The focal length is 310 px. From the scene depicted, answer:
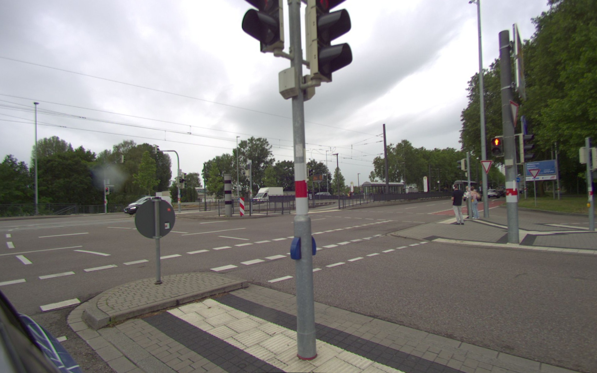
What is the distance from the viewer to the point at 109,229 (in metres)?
13.8

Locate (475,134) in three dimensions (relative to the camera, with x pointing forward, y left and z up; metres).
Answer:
(42.41, -24.87, 6.73)

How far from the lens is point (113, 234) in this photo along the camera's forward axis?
11.9 m

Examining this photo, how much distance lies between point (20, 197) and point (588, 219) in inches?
2779

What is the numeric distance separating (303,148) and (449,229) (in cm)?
3152

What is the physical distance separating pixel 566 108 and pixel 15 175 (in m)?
78.6

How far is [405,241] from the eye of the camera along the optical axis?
9.53m

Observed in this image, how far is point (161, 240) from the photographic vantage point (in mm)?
10412

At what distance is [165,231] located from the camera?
1286 cm

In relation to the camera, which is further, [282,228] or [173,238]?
[282,228]

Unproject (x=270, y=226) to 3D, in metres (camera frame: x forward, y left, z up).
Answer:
(14.43, 1.11, -1.86)

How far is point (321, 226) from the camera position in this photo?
14248mm

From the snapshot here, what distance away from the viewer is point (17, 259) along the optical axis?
7434 millimetres

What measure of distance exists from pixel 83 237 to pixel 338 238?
910 centimetres

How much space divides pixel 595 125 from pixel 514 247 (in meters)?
17.1

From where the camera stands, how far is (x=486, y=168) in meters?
17.3

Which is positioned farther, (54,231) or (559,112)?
(559,112)

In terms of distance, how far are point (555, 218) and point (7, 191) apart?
69162 mm

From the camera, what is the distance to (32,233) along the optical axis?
12.6m

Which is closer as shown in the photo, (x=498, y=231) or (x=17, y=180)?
(x=498, y=231)

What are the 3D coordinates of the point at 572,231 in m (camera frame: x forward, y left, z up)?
(11.92, -10.70, -1.71)

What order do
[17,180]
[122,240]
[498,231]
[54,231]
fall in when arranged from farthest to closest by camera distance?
[17,180] > [54,231] > [498,231] > [122,240]

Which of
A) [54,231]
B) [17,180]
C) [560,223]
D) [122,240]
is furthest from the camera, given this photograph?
[17,180]
